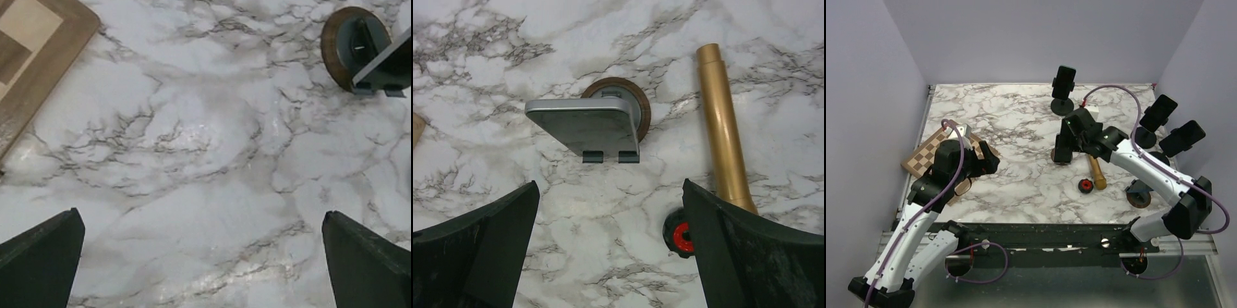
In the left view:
range to pixel [152, 51]: 0.372 meters
range pixel [157, 115] to pixel [364, 265]: 0.281 meters
pixel [66, 238] / pixel [70, 124] distance: 0.221 meters
pixel [24, 124] distance to camera: 0.307 meters
